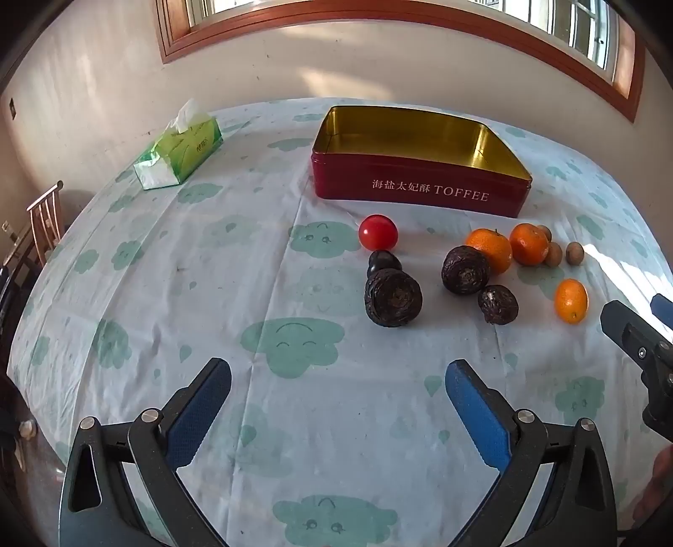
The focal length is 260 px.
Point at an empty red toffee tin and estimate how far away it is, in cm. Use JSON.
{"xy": [421, 193], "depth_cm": 23.0}
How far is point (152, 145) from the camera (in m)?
0.274
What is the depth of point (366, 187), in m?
0.234
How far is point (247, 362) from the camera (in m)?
0.160
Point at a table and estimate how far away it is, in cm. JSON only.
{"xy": [295, 421], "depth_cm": 13.8}
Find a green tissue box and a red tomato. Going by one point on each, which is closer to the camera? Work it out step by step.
Green tissue box: at (179, 153), depth ~ 28.0 cm
Red tomato: at (377, 232), depth ~ 19.2 cm
Depths: 19.2 < 28.0
Closer: red tomato
